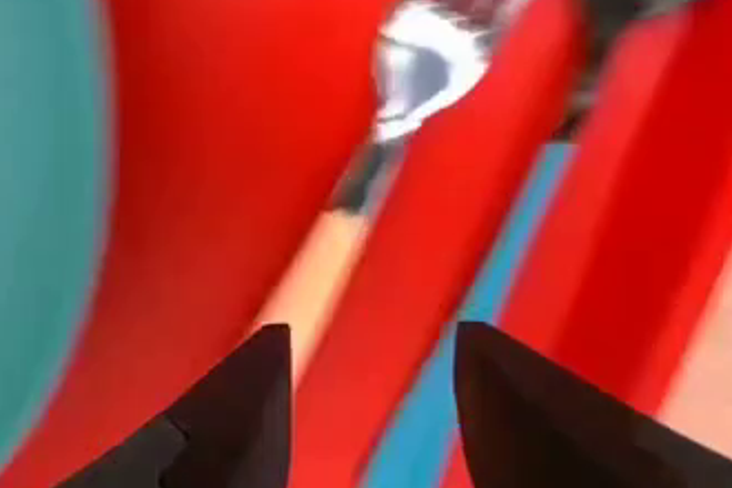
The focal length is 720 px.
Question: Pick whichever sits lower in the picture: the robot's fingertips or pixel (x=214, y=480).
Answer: pixel (x=214, y=480)

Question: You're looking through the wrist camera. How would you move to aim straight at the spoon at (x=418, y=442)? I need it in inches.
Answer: 0.8 in to the right, then 2.6 in down

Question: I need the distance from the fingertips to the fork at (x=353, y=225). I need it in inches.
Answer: 2.3 in

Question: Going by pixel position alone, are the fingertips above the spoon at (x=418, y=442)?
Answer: yes

